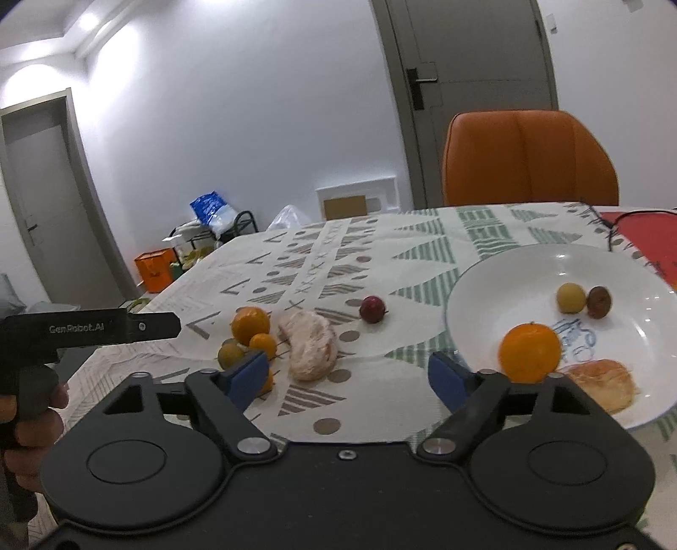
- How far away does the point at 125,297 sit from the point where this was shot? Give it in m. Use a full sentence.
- As far as I can tell, the point at 125,297 is 2.40 m from the camera.
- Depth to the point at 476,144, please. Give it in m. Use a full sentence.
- The point at 476,144 lies at roughly 0.65 m from the camera.
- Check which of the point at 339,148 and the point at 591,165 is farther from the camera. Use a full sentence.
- Depth comparison of the point at 339,148 and the point at 591,165: the farther is the point at 339,148.
